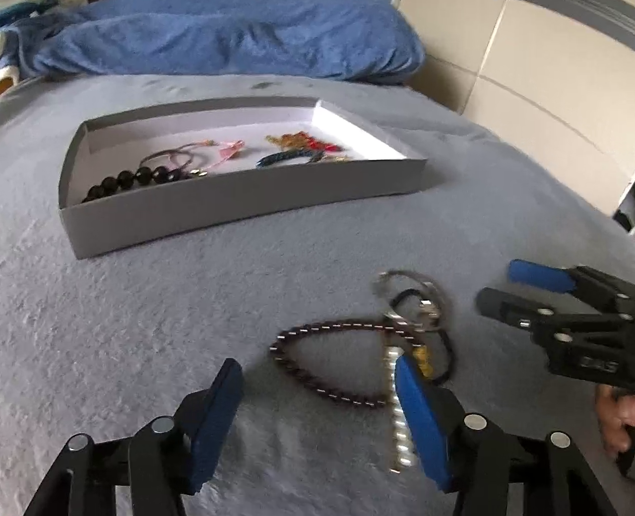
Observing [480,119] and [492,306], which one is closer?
[492,306]

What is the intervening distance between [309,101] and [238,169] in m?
0.181

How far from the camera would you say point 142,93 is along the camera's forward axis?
1.388ft

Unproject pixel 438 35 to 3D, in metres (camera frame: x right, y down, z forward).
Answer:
(0.669, -1.280, 1.323)

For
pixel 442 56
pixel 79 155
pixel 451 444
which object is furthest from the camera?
pixel 442 56

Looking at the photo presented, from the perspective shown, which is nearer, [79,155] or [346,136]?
[79,155]

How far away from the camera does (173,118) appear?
28.6 cm

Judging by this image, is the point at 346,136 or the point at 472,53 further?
the point at 472,53

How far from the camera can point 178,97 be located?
414mm

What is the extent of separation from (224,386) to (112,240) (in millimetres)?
117

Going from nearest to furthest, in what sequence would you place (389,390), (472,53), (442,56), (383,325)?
(389,390)
(383,325)
(472,53)
(442,56)

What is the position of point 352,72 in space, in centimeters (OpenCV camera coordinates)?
(10.5, -57.5, 83.1)

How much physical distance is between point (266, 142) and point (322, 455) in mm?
291

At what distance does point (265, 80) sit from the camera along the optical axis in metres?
0.628

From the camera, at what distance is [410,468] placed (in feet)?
0.332

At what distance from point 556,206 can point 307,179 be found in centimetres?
49.8

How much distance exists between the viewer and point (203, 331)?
0.133m

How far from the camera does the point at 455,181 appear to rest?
0.355m

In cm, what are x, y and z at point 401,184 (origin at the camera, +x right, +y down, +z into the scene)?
(7.5, -6.7, 27.0)

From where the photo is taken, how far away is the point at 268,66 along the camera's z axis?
770 mm

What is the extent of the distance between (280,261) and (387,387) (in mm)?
92

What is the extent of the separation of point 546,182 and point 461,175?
0.338 metres

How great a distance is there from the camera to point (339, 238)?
0.681ft
